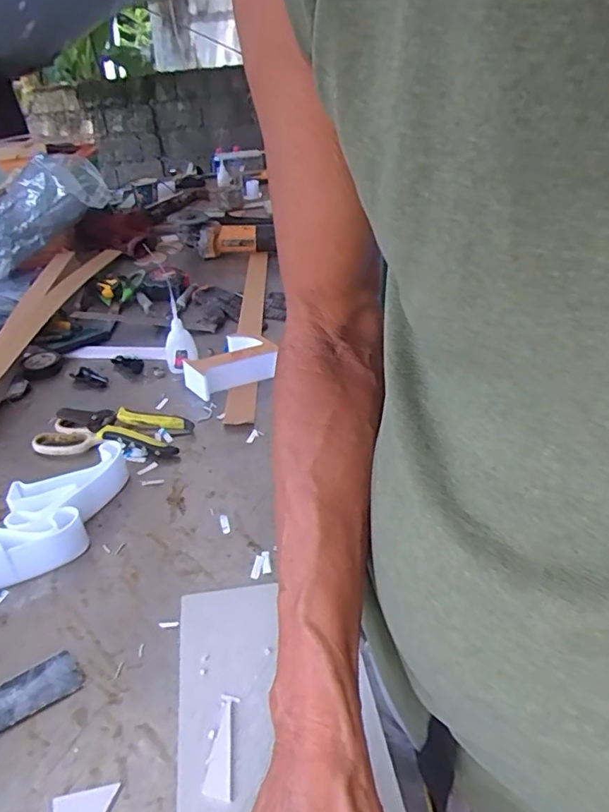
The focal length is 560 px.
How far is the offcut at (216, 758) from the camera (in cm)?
37.1
